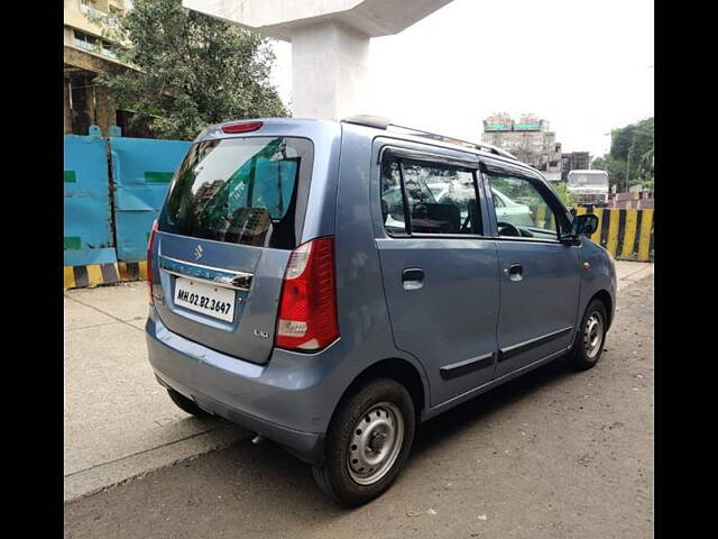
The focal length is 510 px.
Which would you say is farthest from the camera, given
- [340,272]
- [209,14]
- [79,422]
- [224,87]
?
[224,87]

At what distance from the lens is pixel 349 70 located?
10133mm

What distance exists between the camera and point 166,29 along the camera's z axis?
14516 mm

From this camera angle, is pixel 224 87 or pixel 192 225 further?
pixel 224 87

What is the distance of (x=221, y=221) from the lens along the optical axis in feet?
8.54

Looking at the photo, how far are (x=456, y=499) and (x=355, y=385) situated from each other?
0.85 meters

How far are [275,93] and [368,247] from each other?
15.1 m

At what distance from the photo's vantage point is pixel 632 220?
11297 mm

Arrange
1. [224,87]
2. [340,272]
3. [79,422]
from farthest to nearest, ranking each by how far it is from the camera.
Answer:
[224,87] → [79,422] → [340,272]

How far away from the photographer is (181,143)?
7750mm

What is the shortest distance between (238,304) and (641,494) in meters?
2.36

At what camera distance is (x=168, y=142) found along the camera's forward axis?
7.67 m

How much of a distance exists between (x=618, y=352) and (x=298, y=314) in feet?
14.0

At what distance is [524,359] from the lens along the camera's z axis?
12.0 ft

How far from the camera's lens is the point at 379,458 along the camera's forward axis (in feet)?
8.78

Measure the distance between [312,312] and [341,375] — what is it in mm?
337

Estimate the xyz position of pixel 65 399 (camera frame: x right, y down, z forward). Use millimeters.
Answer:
(-2125, 939, 3715)

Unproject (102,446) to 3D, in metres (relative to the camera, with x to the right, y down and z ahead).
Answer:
(-1.57, 1.08, 3.14)

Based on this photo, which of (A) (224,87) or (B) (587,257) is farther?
(A) (224,87)

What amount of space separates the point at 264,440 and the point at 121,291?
16.3 ft

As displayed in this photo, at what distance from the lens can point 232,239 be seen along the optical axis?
250 cm

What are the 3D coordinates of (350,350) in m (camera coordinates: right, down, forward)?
(-0.04, 0.38, 2.37)

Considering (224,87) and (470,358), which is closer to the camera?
(470,358)
